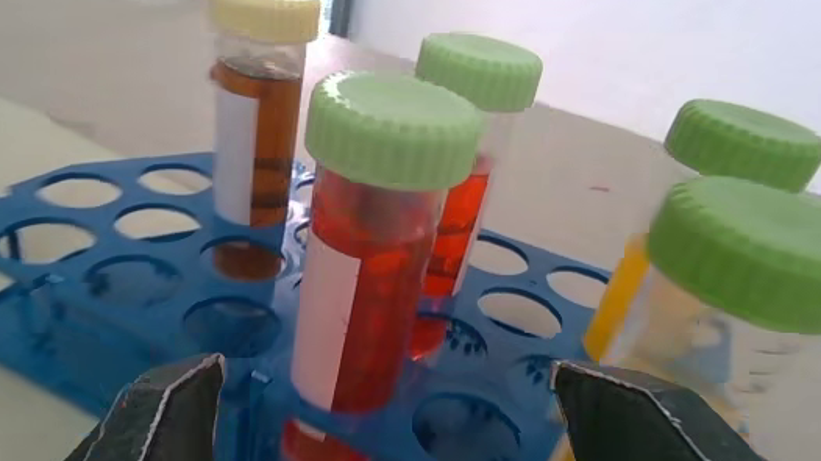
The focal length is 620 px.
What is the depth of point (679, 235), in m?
0.102
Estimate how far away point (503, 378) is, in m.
0.183
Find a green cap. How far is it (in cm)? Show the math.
Position in the image: (397, 132)
Edges: (307, 116), (477, 145)
Apparent size = √((477 - 307)² + (145 - 116)²) = 172 px
Physical size ≈ 3.4 cm
Distance from the camera = focal length · physical size / apparent size = 620 · 3.4 / 172 = 12.3 cm
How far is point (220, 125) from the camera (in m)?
0.204
